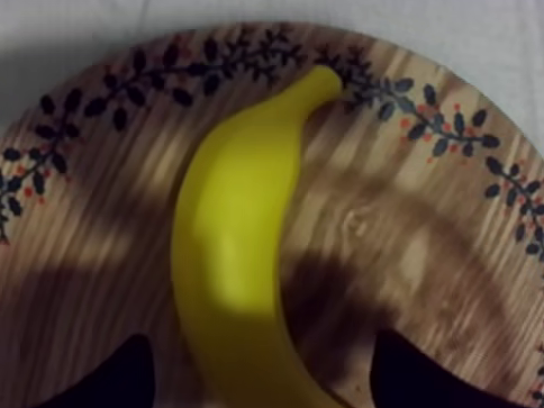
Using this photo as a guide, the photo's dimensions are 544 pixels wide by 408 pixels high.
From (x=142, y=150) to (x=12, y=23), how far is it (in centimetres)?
8.9

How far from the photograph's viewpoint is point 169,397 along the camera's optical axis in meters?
0.17

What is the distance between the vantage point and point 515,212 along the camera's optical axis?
16.8 cm

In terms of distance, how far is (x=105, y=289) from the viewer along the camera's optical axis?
162 mm

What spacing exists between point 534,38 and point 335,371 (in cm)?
18.7

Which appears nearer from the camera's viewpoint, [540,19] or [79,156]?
[79,156]

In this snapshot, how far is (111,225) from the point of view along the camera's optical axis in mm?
159

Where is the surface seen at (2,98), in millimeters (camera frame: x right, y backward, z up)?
(-116, -158, 46)

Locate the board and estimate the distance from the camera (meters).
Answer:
(417,252), 0.172 meters

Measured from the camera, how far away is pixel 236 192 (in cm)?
13.6

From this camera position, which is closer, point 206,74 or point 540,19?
point 206,74

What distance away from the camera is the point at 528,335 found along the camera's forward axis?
0.17 meters

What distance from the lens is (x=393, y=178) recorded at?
165 millimetres

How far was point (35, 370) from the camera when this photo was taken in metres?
0.16

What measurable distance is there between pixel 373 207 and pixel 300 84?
5.5cm

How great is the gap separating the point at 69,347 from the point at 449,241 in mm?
167

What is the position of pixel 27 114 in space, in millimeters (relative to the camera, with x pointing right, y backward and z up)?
(-94, -146, 35)

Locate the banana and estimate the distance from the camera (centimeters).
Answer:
[236,241], 13.7 centimeters
